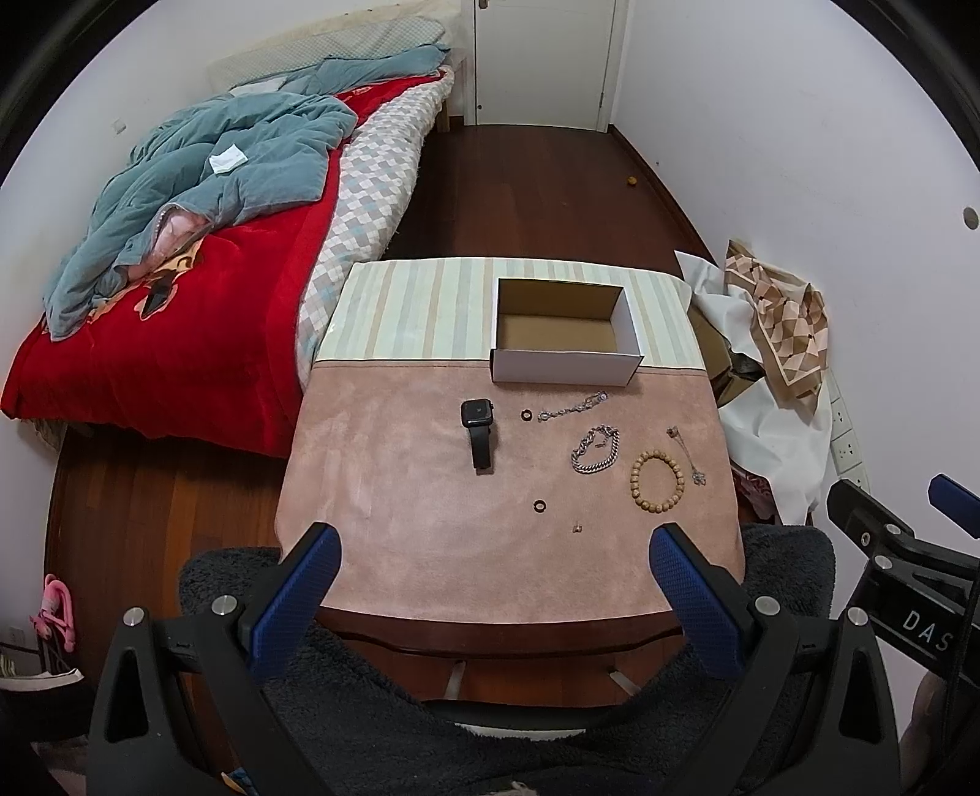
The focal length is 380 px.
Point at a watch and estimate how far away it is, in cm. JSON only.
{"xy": [476, 432], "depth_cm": 40.3}
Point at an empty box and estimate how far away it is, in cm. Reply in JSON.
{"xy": [631, 334], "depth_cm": 45.2}
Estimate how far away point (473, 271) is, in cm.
57.6
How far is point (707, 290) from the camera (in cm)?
91.3
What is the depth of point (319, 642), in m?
0.284
